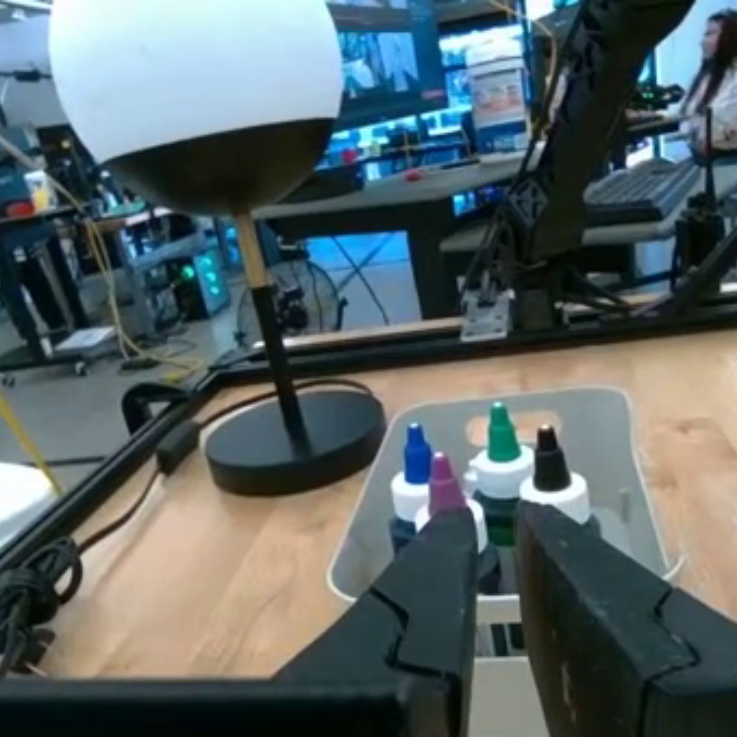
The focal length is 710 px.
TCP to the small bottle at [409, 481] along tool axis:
17.9 centimeters
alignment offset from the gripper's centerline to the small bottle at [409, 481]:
Left by 1.6 centimeters and down by 8.3 centimeters
